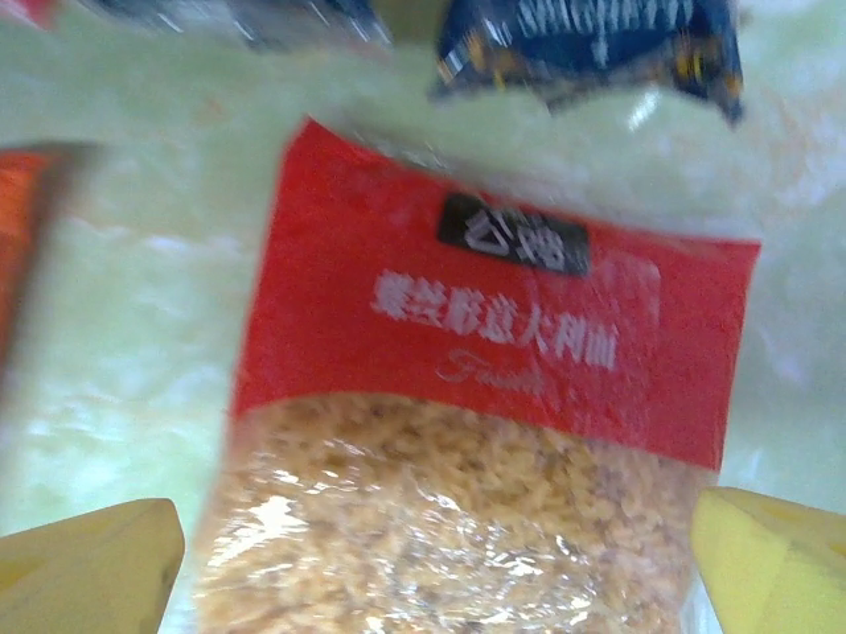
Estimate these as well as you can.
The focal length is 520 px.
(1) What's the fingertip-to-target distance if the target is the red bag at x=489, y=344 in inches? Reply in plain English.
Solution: Distance is 2.7 inches.
